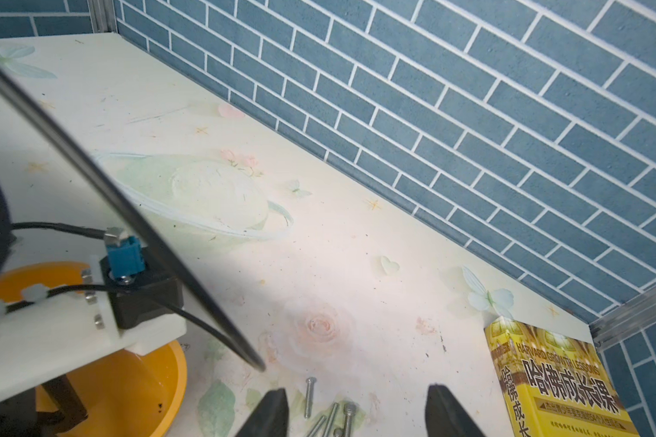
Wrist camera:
<question>Could you tell me how far to the left or right the silver-grey metal screw at 323,418 is from the fingers?</question>
<answer>About 2.7 centimeters left, I think.</answer>
<question>If the end effector wanted to touch the yellow book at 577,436, how should it shift along each of its own axes?</question>
<answer>Shift 26.4 centimeters right, 26.1 centimeters down and 14.4 centimeters forward.</answer>
<question>Along the approach direction, how far is the silver-grey metal screw at 323,418 past the fingertips?</question>
<answer>About 11.9 centimeters, forward only.</answer>
